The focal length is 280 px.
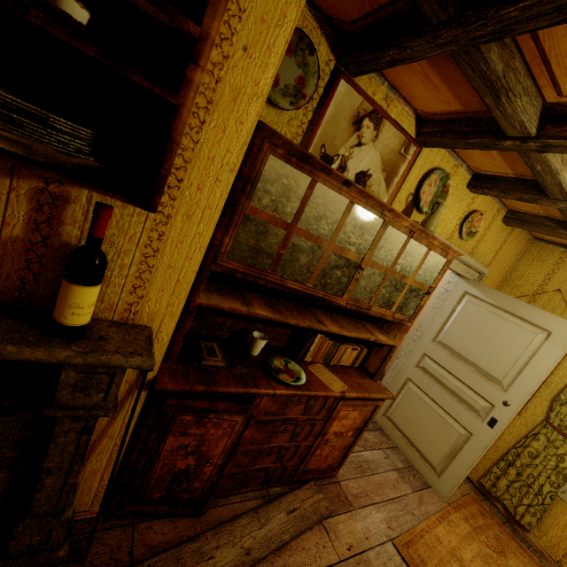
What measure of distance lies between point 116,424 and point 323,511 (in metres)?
1.72

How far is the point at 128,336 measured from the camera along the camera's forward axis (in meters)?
1.12

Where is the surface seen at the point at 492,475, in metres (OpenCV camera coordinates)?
(2.34, 2.15, 3.18)

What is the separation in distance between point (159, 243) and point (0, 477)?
3.89 ft

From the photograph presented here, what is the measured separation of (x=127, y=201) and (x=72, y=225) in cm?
38

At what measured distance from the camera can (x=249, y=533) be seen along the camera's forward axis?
179 centimetres

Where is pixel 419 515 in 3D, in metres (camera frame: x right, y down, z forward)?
(1.25, 2.12, 2.60)

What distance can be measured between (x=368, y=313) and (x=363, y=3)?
1.68 meters

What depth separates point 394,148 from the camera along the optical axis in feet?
6.74

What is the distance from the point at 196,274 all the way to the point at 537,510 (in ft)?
13.3

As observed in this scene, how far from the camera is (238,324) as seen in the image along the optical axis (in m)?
2.01

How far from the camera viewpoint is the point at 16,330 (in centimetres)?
90

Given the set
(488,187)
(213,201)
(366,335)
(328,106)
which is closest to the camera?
(213,201)

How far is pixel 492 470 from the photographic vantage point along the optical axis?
3201mm

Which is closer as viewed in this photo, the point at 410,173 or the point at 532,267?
the point at 410,173

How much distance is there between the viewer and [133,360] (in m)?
1.03

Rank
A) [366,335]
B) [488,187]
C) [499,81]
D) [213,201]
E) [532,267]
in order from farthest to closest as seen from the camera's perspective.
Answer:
1. [532,267]
2. [488,187]
3. [366,335]
4. [499,81]
5. [213,201]

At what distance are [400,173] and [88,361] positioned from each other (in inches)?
89.0

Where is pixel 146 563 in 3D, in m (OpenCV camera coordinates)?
(-0.70, 1.43, 1.45)

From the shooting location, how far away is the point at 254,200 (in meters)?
1.31

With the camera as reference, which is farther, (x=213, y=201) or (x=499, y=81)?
(x=499, y=81)

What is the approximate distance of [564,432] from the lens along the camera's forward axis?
2.82m

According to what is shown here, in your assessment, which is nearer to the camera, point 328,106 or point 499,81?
point 499,81
